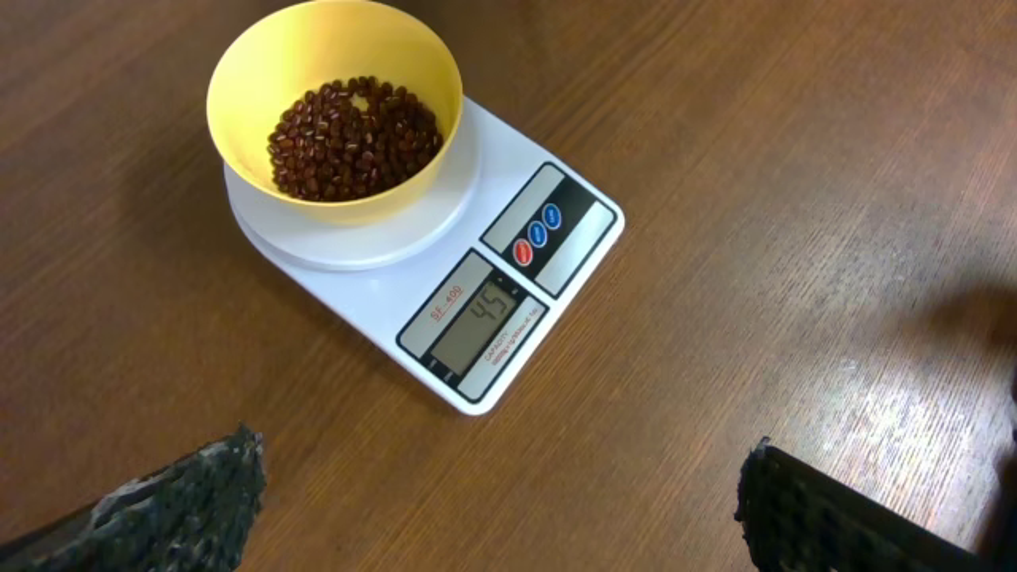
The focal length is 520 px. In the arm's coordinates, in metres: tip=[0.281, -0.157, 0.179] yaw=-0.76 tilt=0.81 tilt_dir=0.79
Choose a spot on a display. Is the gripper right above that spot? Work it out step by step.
Display: at (485, 315)
Spot straight below the gripper: (495, 475)
Gap right in the picture ≈ -0.007 m
Gap up in the picture ≈ 0.083 m
Picture right, in the arm's axes = (cos(yaw), sin(yaw)) = (cos(-0.76), sin(-0.76)) = (0.725, -0.689)
Picture up, in the arm's axes = (-sin(yaw), cos(yaw)) = (0.689, 0.725)
Move = gap right × picture right + gap up × picture up = -0.007 × (0.725, -0.689) + 0.083 × (0.689, 0.725) = (0.052, 0.065) m
New position = tip + move = (0.281, -0.157) + (0.052, 0.065) = (0.333, -0.092) m
Distance to move = √(0.052² + 0.065²) = 0.083 m
Lined up (within 0.02 m)? 0.083 ≥ 0.02, so no
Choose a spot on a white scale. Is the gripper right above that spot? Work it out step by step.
White scale: at (453, 280)
Spot straight below the gripper: (495, 475)
Gap right in the picture ≈ -0.026 m
Gap up in the picture ≈ 0.101 m
Picture right, in the arm's axes = (cos(yaw), sin(yaw)) = (cos(-0.76), sin(-0.76)) = (0.725, -0.689)
Picture up, in the arm's axes = (-sin(yaw), cos(yaw)) = (0.689, 0.725)
Move = gap right × picture right + gap up × picture up = -0.026 × (0.725, -0.689) + 0.101 × (0.689, 0.725) = (0.051, 0.091) m
New position = tip + move = (0.281, -0.157) + (0.051, 0.091) = (0.332, -0.066) m
Distance to move = √(0.051² + 0.091²) = 0.104 m
Lined up (within 0.02 m)? 0.104 ≥ 0.02, so no
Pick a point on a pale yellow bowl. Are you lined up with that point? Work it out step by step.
Pale yellow bowl: at (326, 40)
Spot straight below the gripper: (495, 475)
Gap right in the picture ≈ -0.096 m
Gap up in the picture ≈ 0.220 m
Picture right, in the arm's axes = (cos(yaw), sin(yaw)) = (cos(-0.76), sin(-0.76)) = (0.725, -0.689)
Picture up, in the arm's axes = (-sin(yaw), cos(yaw)) = (0.689, 0.725)
Move = gap right × picture right + gap up × picture up = -0.096 × (0.725, -0.689) + 0.220 × (0.689, 0.725) = (0.082, 0.226) m
New position = tip + move = (0.281, -0.157) + (0.082, 0.226) = (0.363, 0.069) m
Distance to move = √(0.082² + 0.226²) = 0.240 m
Lined up (within 0.02 m)? 0.240 ≥ 0.02, so no
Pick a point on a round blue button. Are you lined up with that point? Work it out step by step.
Round blue button: at (552, 215)
Spot straight below the gripper: (495, 475)
Gap right in the picture ≈ 0.031 m
Gap up in the picture ≈ 0.145 m
Picture right, in the arm's axes = (cos(yaw), sin(yaw)) = (cos(-0.76), sin(-0.76)) = (0.725, -0.689)
Picture up, in the arm's axes = (-sin(yaw), cos(yaw)) = (0.689, 0.725)
Move = gap right × picture right + gap up × picture up = 0.031 × (0.725, -0.689) + 0.145 × (0.689, 0.725) = (0.122, 0.084) m
New position = tip + move = (0.281, -0.157) + (0.122, 0.084) = (0.403, -0.073) m
Distance to move = √(0.122² + 0.084²) = 0.148 m
Lined up (within 0.02 m)? 0.148 ≥ 0.02, so no
